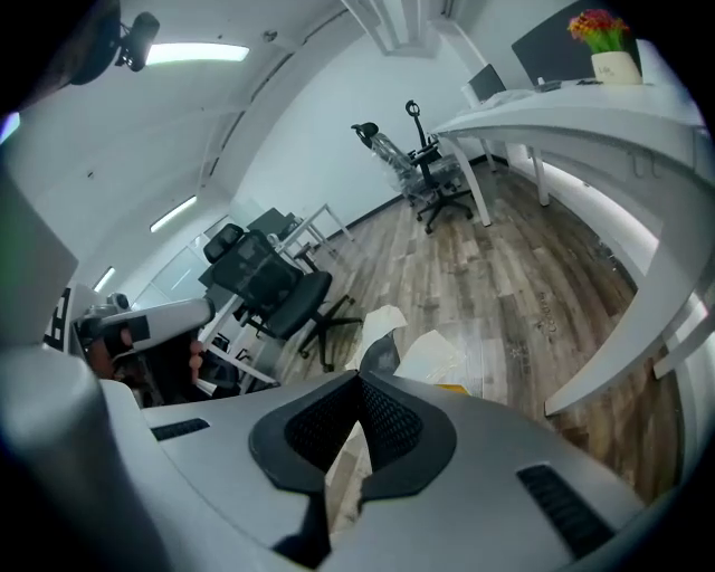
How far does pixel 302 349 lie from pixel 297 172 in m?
3.02

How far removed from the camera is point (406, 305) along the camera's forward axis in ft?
3.49

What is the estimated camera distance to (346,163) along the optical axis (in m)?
2.36

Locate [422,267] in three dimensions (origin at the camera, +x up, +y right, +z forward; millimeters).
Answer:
(166, 472, 1203)

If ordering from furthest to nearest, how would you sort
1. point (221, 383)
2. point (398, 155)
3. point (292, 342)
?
point (292, 342) > point (398, 155) > point (221, 383)

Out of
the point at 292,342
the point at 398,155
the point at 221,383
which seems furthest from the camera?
the point at 292,342

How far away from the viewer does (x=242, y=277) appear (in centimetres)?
110.1

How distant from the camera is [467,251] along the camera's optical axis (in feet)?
3.32

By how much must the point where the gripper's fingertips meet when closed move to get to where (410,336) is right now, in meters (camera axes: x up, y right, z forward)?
(-0.204, 0.290, 0.783)

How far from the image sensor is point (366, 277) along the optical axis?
161.7 centimetres

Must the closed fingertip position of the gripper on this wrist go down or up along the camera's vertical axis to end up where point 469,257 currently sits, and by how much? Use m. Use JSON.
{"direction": "up", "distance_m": 0.263}

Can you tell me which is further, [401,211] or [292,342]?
[401,211]

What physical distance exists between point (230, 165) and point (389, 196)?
141.14 inches

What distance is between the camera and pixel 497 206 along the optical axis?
3.529 ft

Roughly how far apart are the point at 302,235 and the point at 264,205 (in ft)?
3.74

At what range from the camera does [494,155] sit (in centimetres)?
148.5

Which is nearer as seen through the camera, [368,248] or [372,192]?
[368,248]

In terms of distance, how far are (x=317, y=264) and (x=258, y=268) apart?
74.75 inches

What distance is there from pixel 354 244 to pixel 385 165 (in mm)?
1390

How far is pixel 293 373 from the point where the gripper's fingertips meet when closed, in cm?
147.0

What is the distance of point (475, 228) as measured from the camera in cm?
110.1

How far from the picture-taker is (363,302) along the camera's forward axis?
1379 millimetres

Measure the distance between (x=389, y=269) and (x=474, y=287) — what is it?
0.76m

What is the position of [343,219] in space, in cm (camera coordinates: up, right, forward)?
(138.8, -30.4, 317.8)

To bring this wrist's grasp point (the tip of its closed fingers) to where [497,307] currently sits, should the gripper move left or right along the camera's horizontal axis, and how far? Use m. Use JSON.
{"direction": "right", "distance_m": 0.660}

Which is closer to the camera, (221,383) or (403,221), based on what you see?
(221,383)

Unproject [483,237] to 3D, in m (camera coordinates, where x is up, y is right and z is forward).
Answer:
(0.366, 0.860, 0.994)
